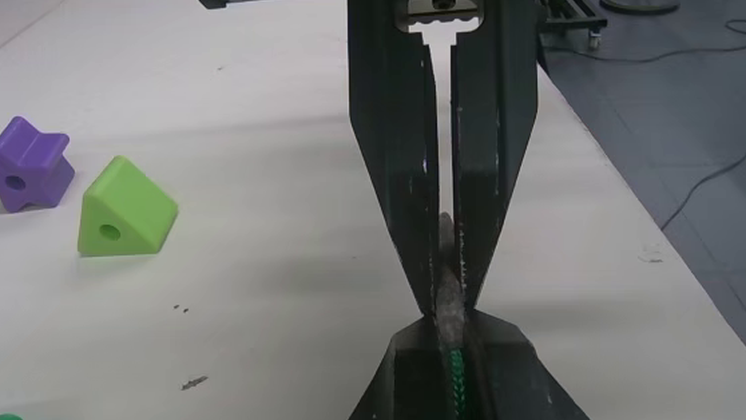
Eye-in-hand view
grip width for the lime green block: 37 mm
